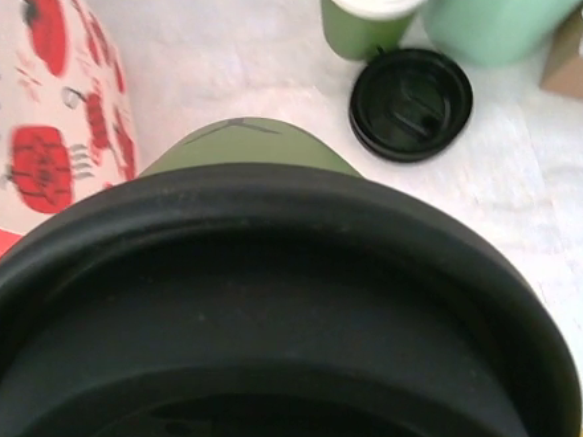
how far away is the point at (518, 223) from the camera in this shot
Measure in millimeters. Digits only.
429
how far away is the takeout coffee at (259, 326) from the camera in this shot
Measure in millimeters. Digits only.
50
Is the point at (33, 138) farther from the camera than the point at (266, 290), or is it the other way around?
point at (33, 138)
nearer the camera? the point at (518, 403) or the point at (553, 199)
point at (518, 403)
